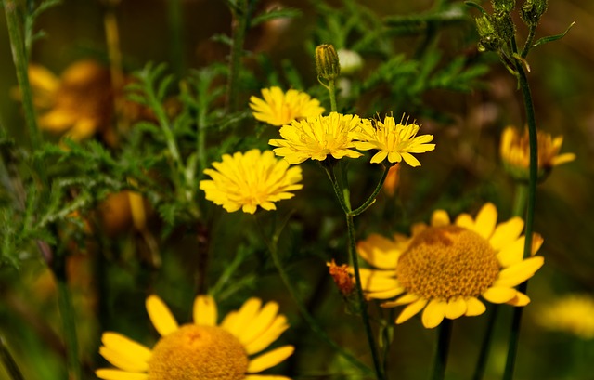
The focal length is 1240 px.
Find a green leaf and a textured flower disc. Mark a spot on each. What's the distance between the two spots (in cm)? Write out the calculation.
Green leaf: pixel (275, 15), depth ≈ 23.2 cm
Textured flower disc: pixel (447, 264), depth ≈ 21.7 cm
Gap in the image plane ≈ 5.5 cm
Depth gap = 23.2 - 21.7 = 1.5 cm
Straight-line distance = √(gap in the image plane² + depth gap²) = √(5.5² + 1.5²) = 5.7 cm
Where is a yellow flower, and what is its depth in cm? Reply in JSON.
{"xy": [450, 267], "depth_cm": 21.7}
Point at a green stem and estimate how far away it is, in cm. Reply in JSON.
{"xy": [304, 308], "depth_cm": 22.2}
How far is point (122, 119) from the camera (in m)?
0.299
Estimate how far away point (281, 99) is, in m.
0.217
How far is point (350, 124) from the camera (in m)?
0.196
